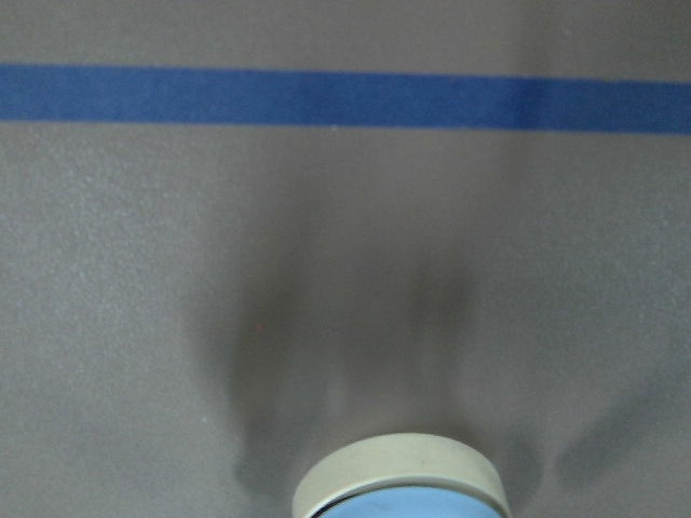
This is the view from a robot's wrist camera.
Say the depth of the surface at [476, 85]. Reply in plain English.
The surface at [476, 85] sits about 10.1 centimetres away.
How far away does the surface at [285, 396] sit from the point where this was shot? Reply in plain English.
Roughly 13.9 centimetres from the viewpoint.
Estimate the true distance between the surface at [410, 472] and the surface at [476, 85]. Reply in plain English.
They're about 10.0 centimetres apart.
How much distance separates the camera from the surface at [121, 398]? Reply in plain English.
It's roughly 13.7 centimetres from the lens.
What's the camera's distance to the surface at [410, 472]? Reply in plain English.
The depth is 13.6 centimetres.
How far apart, point to point, are the surface at [590, 267] and the surface at [603, 472]? Reply in plain English.
Just about 8.0 centimetres.
